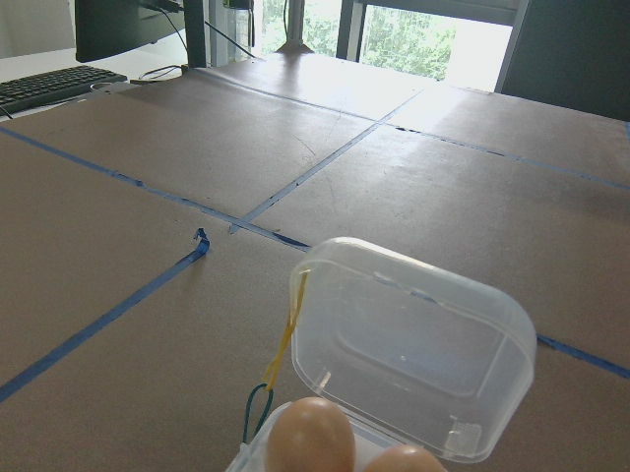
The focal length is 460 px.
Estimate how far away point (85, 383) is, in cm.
28.2
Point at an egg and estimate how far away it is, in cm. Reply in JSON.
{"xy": [311, 437], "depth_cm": 20.6}
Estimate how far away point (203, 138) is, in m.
0.64
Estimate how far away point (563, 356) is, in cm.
34.8
